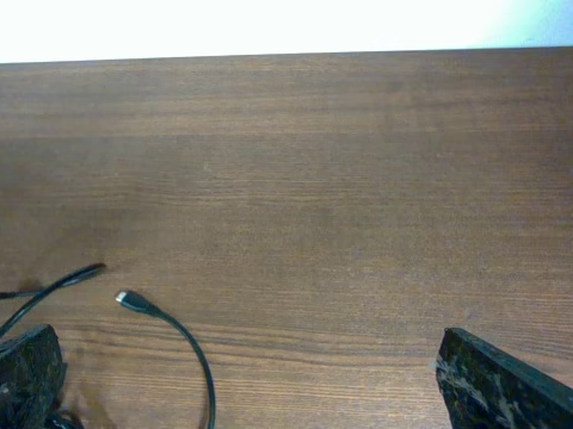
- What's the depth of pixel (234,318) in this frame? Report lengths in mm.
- Its depth is about 384 millimeters.
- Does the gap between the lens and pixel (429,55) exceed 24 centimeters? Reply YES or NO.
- YES.
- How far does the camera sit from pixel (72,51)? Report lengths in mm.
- That's 541 millimeters.
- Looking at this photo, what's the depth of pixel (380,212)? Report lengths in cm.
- Roughly 44.3 centimeters.
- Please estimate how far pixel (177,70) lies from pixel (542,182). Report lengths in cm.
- The distance is about 48.4 centimeters.
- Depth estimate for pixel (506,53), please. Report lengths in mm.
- 564 millimeters, roughly.
